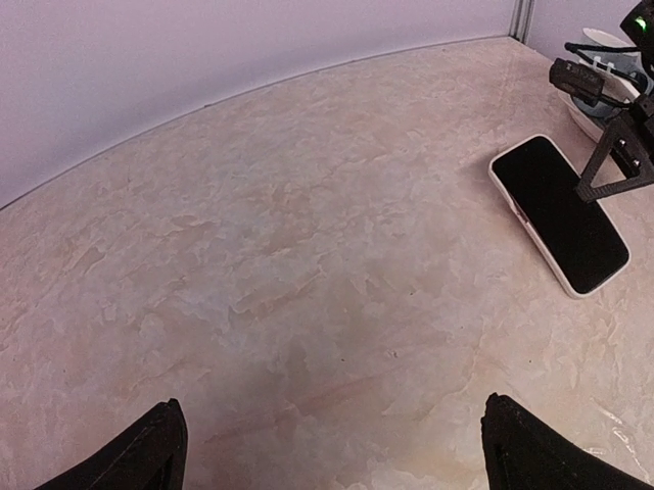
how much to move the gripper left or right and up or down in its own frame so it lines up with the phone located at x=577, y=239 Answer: right: 0.219 m, down: 0.024 m
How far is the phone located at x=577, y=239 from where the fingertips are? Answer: 0.282 m
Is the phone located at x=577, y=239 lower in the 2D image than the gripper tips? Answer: no
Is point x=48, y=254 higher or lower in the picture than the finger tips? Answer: higher
